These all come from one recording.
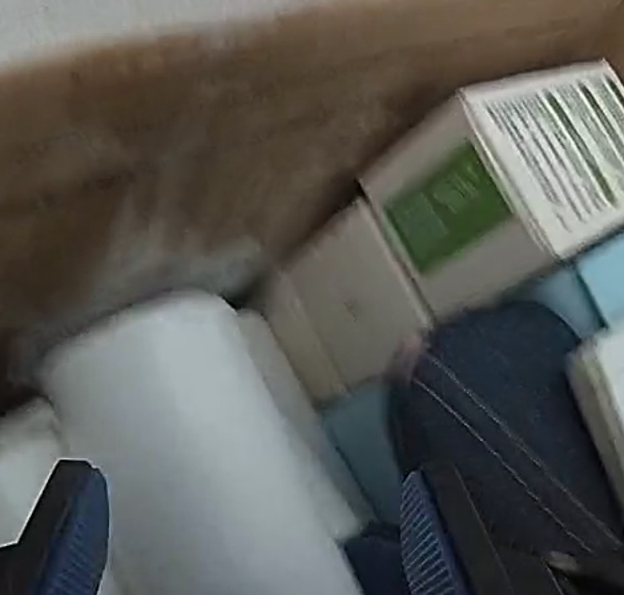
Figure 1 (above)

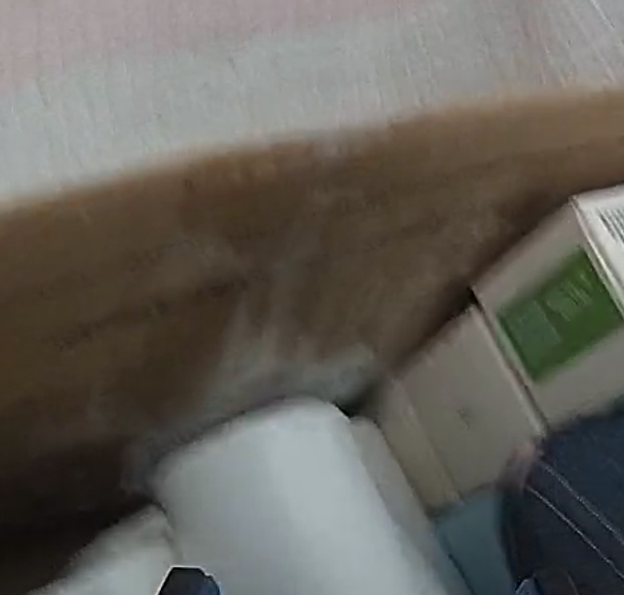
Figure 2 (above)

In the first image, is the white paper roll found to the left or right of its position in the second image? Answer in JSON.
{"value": "left"}
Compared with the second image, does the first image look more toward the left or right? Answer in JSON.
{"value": "right"}
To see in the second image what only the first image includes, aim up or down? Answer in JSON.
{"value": "down"}
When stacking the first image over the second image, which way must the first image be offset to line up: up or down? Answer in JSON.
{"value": "down"}
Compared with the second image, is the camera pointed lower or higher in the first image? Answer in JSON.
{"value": "lower"}
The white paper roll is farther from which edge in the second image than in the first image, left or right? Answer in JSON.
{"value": "left"}
